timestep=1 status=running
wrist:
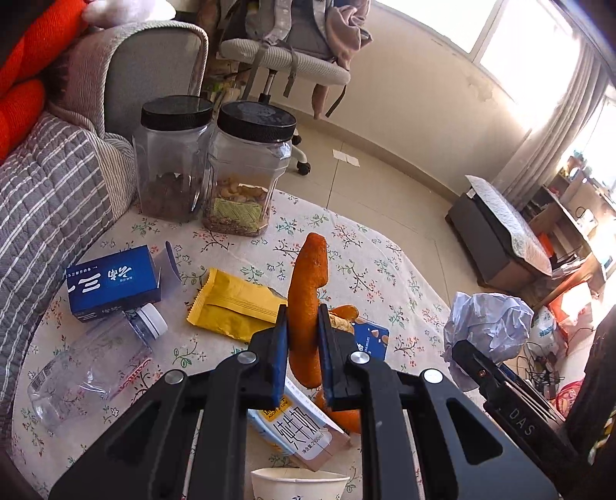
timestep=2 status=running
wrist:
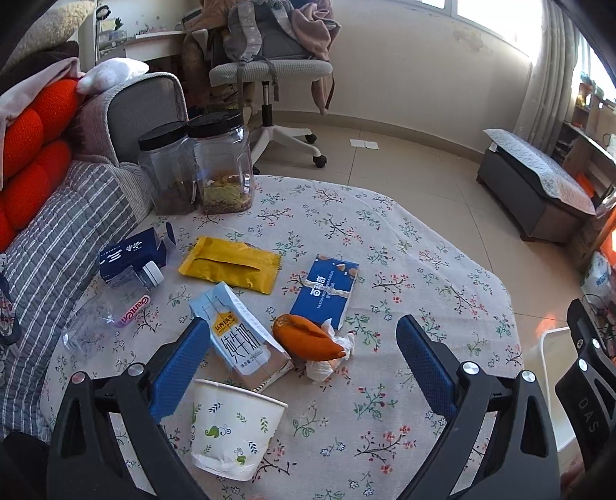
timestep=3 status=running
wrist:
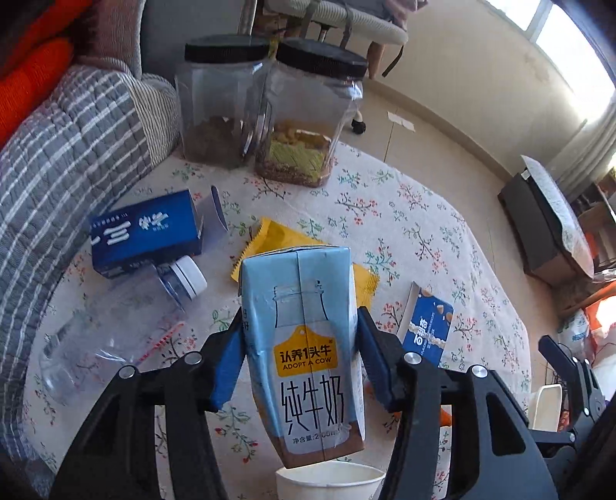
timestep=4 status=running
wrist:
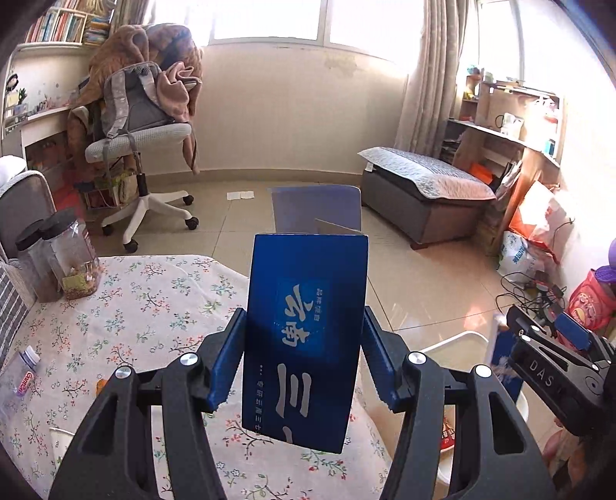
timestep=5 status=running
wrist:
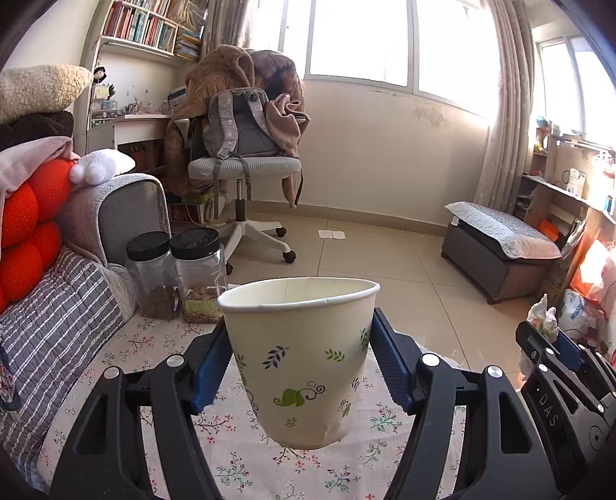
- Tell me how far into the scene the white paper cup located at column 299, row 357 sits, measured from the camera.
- approx. 0.081 m
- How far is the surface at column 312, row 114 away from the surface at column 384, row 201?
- approx. 0.842 m
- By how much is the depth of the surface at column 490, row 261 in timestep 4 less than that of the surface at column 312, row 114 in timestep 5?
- 0.451 m
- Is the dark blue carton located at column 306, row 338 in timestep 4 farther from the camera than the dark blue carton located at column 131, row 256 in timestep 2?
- no
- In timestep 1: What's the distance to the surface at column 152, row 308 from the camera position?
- approx. 0.182 m
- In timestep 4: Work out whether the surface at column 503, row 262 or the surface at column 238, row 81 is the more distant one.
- the surface at column 238, row 81
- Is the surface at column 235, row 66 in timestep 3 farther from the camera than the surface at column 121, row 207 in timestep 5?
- no
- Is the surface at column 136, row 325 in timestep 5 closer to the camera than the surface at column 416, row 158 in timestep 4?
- yes
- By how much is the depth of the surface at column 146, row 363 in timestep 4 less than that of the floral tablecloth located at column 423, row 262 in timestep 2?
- 0.085 m
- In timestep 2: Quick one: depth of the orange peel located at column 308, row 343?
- approx. 0.205 m
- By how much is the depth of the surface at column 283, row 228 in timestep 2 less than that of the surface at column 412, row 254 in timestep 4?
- 0.665 m
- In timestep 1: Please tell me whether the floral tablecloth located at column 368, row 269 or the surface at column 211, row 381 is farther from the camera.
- the floral tablecloth located at column 368, row 269
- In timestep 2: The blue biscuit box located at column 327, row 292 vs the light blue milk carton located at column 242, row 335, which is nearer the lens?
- the light blue milk carton
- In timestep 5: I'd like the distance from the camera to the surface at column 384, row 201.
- approx. 1.703 m
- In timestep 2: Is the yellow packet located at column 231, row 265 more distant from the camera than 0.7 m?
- no
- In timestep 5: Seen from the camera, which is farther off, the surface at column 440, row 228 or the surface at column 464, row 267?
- the surface at column 440, row 228
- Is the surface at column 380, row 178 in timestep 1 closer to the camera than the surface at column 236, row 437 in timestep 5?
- no
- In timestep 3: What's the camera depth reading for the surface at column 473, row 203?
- approx. 0.910 m
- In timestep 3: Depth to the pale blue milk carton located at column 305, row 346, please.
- approx. 0.098 m
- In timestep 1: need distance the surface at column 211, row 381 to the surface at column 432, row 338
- approx. 0.362 m
